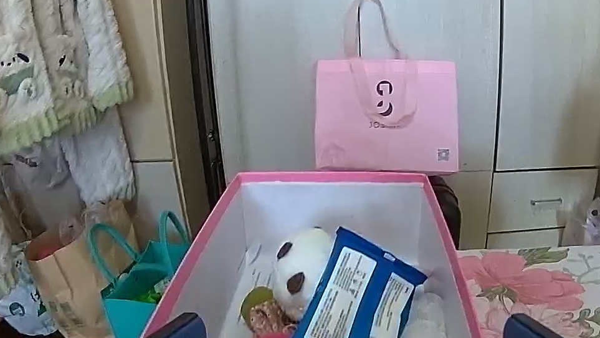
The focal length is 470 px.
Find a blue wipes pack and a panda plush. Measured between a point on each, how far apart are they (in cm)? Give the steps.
Blue wipes pack: at (354, 307), depth ≈ 33.5 cm
Panda plush: at (297, 264), depth ≈ 36.3 cm
Offset in the image plane ≈ 5.3 cm
Depth offset = 36.3 - 33.5 = 2.8 cm
Distance = √(offset in the image plane² + depth offset²) = √(5.3² + 2.8²) = 6.0 cm
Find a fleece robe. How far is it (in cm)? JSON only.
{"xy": [14, 30], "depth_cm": 69.8}
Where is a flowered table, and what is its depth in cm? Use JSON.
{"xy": [594, 297], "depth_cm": 45.1}
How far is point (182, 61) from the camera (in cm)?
121.4
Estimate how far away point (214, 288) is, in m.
0.393
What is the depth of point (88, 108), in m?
0.967
